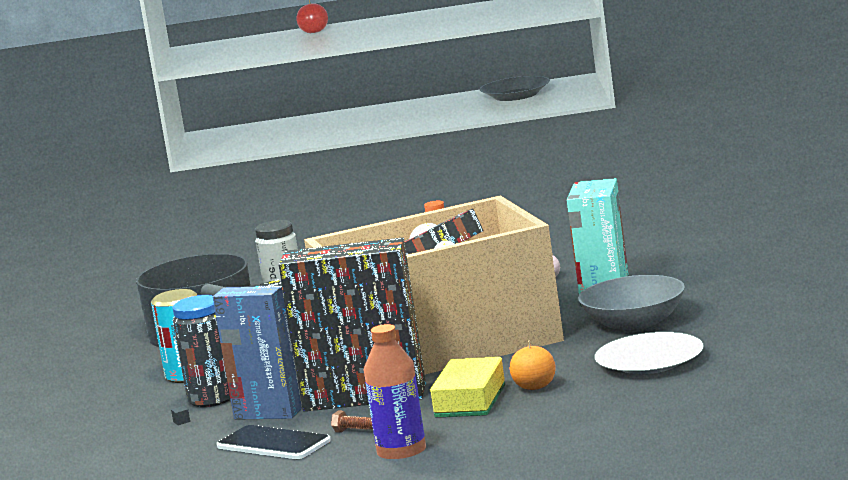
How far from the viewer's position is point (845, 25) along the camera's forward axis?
16.311 ft

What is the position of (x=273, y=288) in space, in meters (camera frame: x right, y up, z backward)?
(-0.200, -0.064, -3.074)

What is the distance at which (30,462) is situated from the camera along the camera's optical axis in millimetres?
3080

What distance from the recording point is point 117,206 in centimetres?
435.4

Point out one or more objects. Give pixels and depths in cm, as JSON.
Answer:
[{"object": "block", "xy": [180, 415], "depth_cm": 313.5}, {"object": "jar", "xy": [200, 351], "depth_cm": 316.2}]

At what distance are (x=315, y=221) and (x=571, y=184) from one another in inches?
17.79

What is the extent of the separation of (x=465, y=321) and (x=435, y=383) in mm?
186

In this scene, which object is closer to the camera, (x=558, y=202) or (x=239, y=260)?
(x=239, y=260)

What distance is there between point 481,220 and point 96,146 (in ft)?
5.58

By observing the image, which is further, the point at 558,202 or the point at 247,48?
the point at 247,48

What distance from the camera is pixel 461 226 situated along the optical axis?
328.0 cm

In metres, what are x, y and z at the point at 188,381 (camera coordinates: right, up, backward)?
(-0.324, -0.195, -3.185)

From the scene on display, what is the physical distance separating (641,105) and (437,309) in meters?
1.46

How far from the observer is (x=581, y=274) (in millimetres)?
3367

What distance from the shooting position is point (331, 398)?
310.8 centimetres

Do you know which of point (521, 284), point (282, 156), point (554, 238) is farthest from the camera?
point (282, 156)

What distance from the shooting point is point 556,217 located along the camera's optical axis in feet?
12.65

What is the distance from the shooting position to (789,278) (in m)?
3.37
